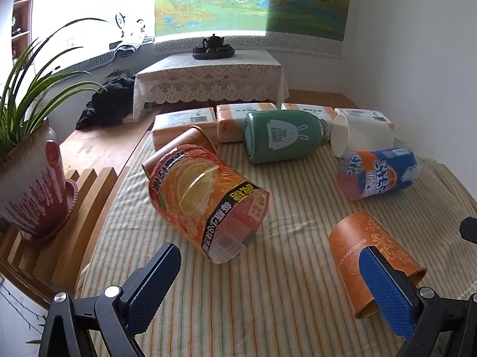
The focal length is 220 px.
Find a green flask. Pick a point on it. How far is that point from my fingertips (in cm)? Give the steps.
Where the fingertips would meet: at (269, 237), depth ≈ 13.1 cm
Green flask: at (276, 135), depth ≈ 28.4 cm
Forward = object depth − fingertip depth = 28.4 − 13.1 = 15.3 cm
Right of the fingertips ≈ 0.8 cm
Down from the fingertips ≈ -9.5 cm
Total distance = √(forward² + right² + down²) = √(15.3² + 0.8² + (-9.5)²) = 18.0 cm
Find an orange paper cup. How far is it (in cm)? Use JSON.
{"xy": [358, 231], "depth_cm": 17.8}
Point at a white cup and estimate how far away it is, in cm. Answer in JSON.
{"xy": [352, 132], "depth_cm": 31.3}
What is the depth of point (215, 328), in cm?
14.9
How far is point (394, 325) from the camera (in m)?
0.061
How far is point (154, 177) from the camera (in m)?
0.181
